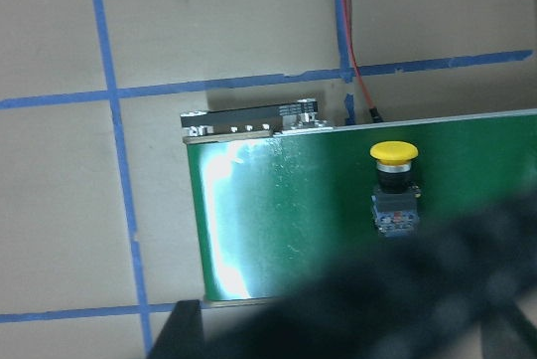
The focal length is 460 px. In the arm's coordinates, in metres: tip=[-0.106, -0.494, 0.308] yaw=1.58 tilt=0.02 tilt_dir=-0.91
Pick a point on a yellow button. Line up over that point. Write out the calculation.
Yellow button: at (392, 152)
Where the gripper would land: (322, 170)
Offset right in the image ≈ 0.058 m
Offset up in the image ≈ 0.018 m
Image right, in the arm's axes = (cos(yaw), sin(yaw)) = (cos(1.58), sin(1.58)) = (-0.009, 1.000)
Image up, in the arm's axes = (-sin(yaw), cos(yaw)) = (-1.000, -0.009)
Move = offset right · image right + offset up · image up = 0.058 · (-0.009, 1.000) + 0.018 · (-1.000, -0.009) = (-0.019, 0.058) m
New position = tip + move = (-0.106, -0.494) + (-0.019, 0.058) = (-0.125, -0.436) m
Length of the move = √((-0.019)² + 0.058²) = 0.061 m
Lined up before moving (within 0.02 m)? 0.061 ≥ 0.02, so no
